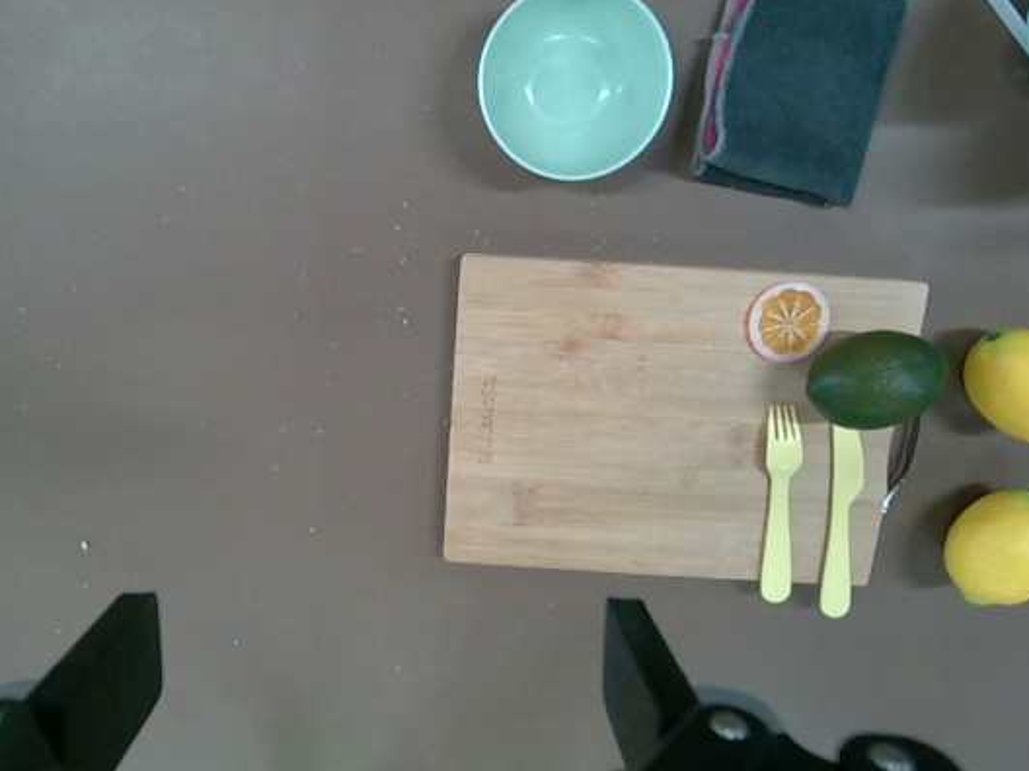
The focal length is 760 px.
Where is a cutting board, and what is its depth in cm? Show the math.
Location: (614, 392)
Edge pixels: (676, 576), (693, 266)
Span in the image = sqrt((693 - 676)**2 + (576 - 266)**2) = 310 px
Real span ~ 23.9 cm
Distance from the camera = focal length * real span / span in the image = 760 * 23.9 / 310 = 58.6 cm
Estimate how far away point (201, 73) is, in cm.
52.3
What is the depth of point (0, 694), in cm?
64.2
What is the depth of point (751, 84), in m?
0.491
